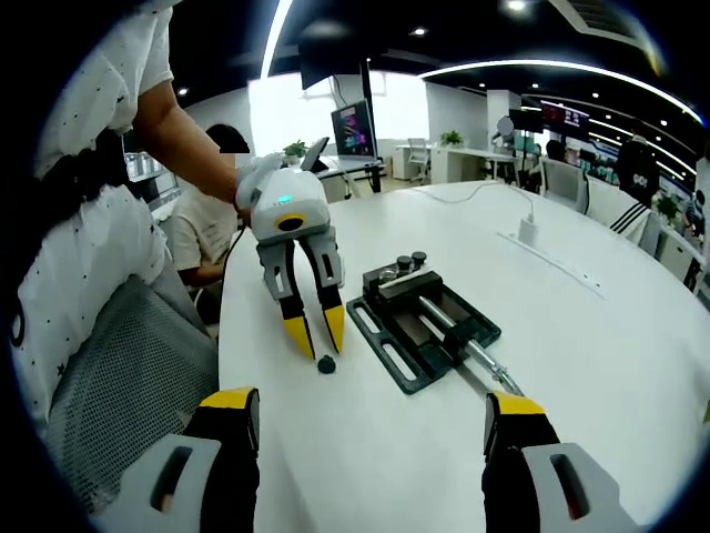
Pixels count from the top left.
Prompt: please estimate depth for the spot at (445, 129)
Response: 418.7 cm

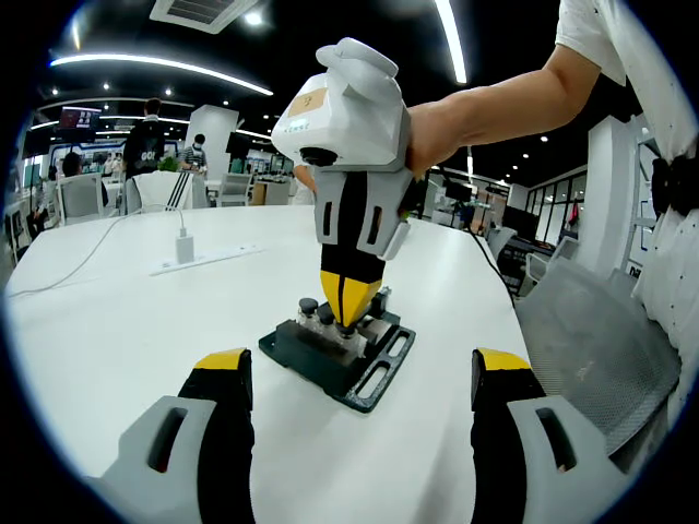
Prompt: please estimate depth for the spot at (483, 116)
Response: 14.1 cm

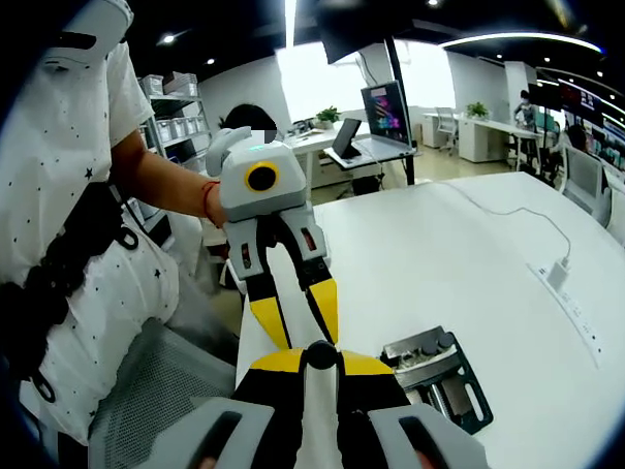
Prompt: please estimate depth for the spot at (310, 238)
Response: 18.9 cm

